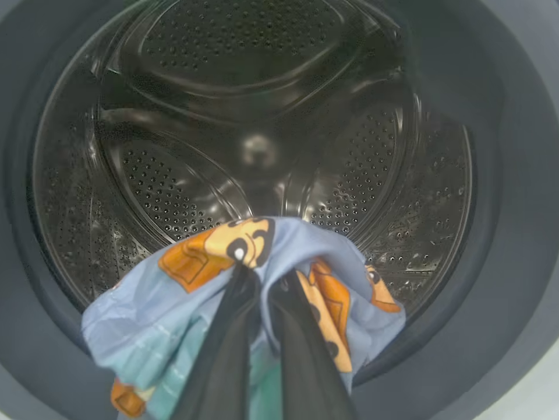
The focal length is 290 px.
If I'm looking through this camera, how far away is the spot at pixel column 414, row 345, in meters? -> ~0.203 meters
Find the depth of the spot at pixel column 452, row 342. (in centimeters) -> ~17.8 centimeters
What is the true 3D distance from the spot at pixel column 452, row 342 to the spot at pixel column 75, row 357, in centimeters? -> ~26.6 centimeters
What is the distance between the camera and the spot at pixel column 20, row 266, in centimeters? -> ~19.8 centimeters
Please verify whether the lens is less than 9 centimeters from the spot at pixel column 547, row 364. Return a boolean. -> false
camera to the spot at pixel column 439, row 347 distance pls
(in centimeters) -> ~18.5 centimeters
